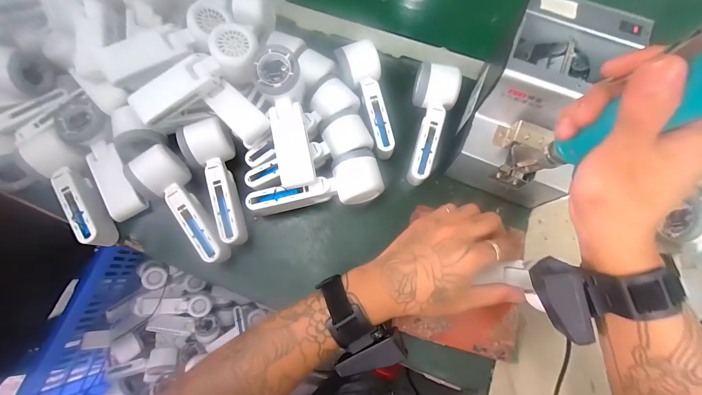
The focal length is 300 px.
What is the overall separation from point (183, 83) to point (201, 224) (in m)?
0.167

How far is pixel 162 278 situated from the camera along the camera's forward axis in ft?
2.453

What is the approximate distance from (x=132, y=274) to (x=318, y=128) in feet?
2.361

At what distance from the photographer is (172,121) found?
0.388 metres

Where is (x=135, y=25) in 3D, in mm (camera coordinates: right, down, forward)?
(-271, -217, 377)

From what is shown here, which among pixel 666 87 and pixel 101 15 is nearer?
pixel 666 87

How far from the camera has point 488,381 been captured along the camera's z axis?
338 mm

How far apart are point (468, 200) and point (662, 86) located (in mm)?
250

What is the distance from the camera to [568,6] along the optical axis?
301 mm

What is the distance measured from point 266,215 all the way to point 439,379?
28.4 cm

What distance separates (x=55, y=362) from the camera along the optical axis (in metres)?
0.605

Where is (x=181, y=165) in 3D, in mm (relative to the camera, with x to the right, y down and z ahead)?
(-215, -40, 379)

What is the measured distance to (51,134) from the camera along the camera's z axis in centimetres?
37.3

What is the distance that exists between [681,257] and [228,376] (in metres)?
0.515

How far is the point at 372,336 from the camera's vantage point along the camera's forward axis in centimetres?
29.2

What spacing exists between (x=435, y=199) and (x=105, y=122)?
0.444 metres

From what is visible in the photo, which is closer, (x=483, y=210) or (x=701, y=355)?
(x=701, y=355)

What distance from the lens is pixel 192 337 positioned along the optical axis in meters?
0.739

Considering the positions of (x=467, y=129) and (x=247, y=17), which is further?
(x=247, y=17)

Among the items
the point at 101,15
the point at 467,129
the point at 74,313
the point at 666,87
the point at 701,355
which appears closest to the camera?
the point at 666,87

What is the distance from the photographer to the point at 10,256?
1.709 feet

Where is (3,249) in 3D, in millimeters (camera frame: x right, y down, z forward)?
(-587, 88, 505)

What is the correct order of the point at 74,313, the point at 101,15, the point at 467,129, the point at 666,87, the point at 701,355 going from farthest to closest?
the point at 74,313 → the point at 101,15 → the point at 467,129 → the point at 701,355 → the point at 666,87
